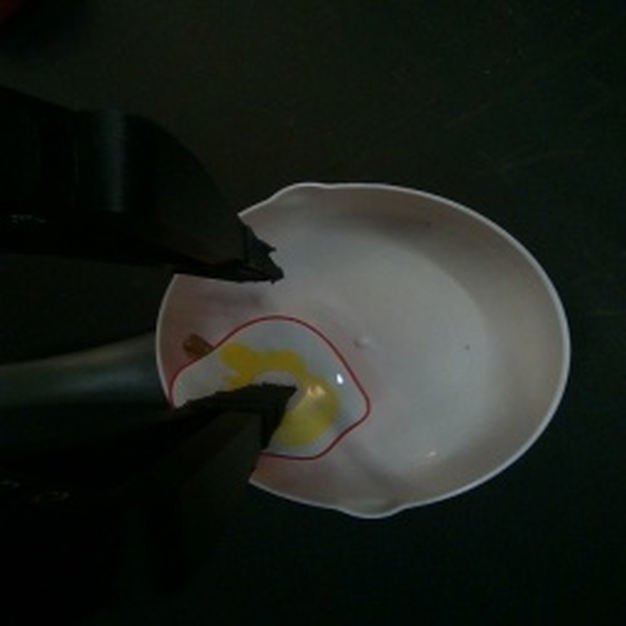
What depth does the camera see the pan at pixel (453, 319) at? 15.2 cm
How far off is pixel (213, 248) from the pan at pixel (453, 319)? 8.4 cm
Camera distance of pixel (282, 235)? 15.9 cm
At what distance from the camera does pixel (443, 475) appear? 14.5 cm
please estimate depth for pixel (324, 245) 16.1 cm
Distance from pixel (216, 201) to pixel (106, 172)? 2.8 cm
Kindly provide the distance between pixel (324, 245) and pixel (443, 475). 9.7 cm
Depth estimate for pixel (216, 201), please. 9.6 cm
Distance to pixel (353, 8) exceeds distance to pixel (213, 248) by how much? 7.6 cm
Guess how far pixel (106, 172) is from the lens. 7.0 cm
